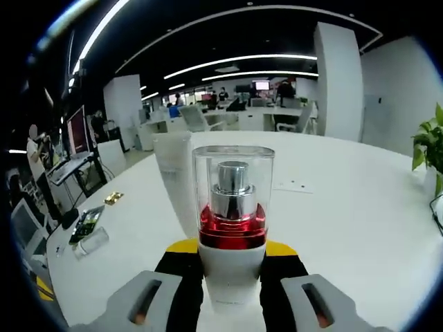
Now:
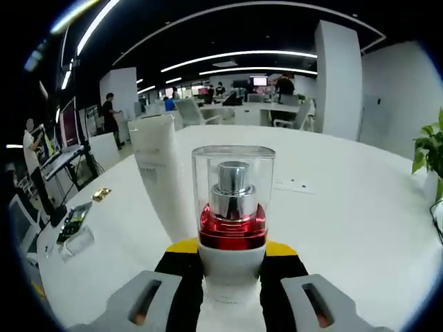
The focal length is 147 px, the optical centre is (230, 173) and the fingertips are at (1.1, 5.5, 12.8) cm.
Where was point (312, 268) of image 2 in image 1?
[312, 268]
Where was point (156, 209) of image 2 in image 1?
[175, 211]
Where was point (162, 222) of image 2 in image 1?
[180, 223]
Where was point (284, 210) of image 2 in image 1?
[284, 209]
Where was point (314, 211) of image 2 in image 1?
[313, 209]
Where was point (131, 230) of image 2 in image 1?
[145, 231]
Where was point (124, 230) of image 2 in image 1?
[138, 231]
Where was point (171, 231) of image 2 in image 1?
[187, 231]
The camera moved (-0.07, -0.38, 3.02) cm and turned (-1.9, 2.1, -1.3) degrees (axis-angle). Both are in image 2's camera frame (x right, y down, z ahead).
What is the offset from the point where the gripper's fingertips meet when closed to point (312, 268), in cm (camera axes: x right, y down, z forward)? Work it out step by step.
Same point in image 1: (312, 268)
Lens distortion: too large to triangulate
Depth: about 14.9 cm
Right of the camera: about 11.4 cm
Down from the camera: about 13.3 cm
From the fingertips = (right, down, depth) - fingertips = (11.4, 13.3, 14.9) - (1.1, 5.5, 12.8) = (10.3, 7.8, 2.1) cm
If I closed now, would that point be between the fingertips? no
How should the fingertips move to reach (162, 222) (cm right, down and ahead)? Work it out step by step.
Same point in image 1: (180, 223)
Lens distortion: too large to triangulate
Depth: about 14.5 cm
Right of the camera: about -7.6 cm
Down from the camera: about 5.5 cm
From the fingertips = (right, down, depth) - fingertips = (-7.6, 5.5, 14.5) - (1.1, 5.5, 12.8) = (-8.7, 0.0, 1.7) cm
If I closed now, would that point be between the fingertips? no
